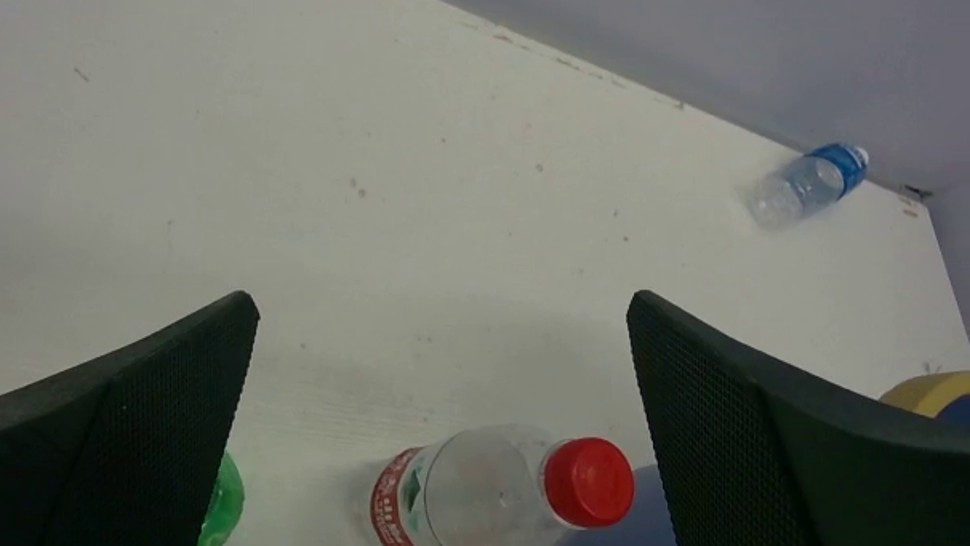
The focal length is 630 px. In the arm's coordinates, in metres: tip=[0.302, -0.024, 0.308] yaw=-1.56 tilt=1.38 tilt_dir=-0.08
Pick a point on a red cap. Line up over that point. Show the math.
Red cap: at (588, 474)
Going straight down, the gripper lands at: (251, 485)
Error right in the image ≈ 0.094 m
Error up in the image ≈ -0.017 m
Image right, in the arm's axes = (cos(yaw), sin(yaw)) = (cos(-1.56), sin(-1.56)) = (0.011, -1.000)
Image up, in the arm's axes = (-sin(yaw), cos(yaw)) = (1.000, 0.011)
Move = error right × image right + error up × image up = 0.094 × (0.011, -1.000) + (-0.017) × (1.000, 0.011) = (-0.016, -0.094) m
Target = tip + move = (0.302, -0.024) + (-0.016, -0.094) = (0.286, -0.118) m
Distance to move = √((-0.016)² + (-0.094)²) = 0.095 m
Lined up before the move (within 0.02 m)? 0.095 ≥ 0.02, so no
